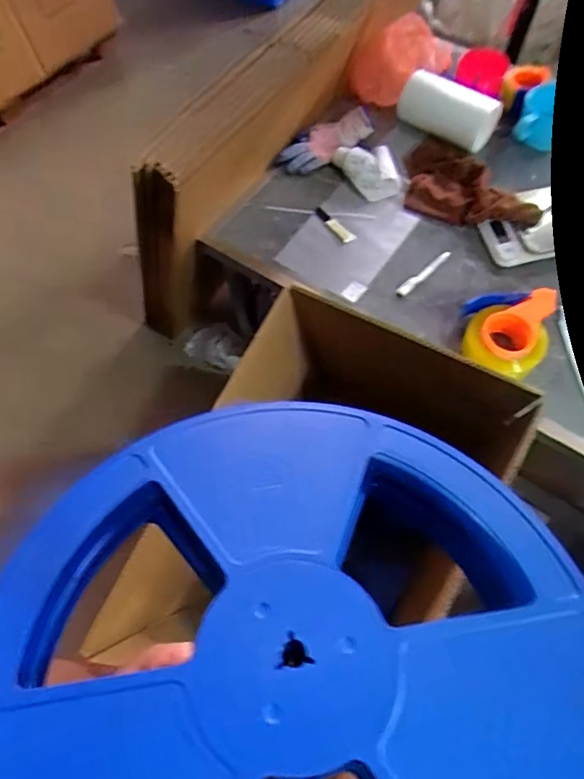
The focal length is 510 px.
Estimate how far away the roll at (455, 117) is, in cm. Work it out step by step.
Edge pixels: (402, 89), (494, 131)
Real span ≈ 19.8 cm
Span in pixels = √((494 − 402)² + (131 − 89)²) = 101 px
Depth = focal length × real span / span in pixels = 510 × 19.8 / 101 = 100.0 cm
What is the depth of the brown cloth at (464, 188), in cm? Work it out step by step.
Edge pixels: (404, 161), (539, 219)
Real span ≈ 28.5 cm
Span in pixels = √((539 − 404)² + (219 − 161)²) = 147 px
Depth = focal length × real span / span in pixels = 510 × 28.5 / 147 = 98.9 cm
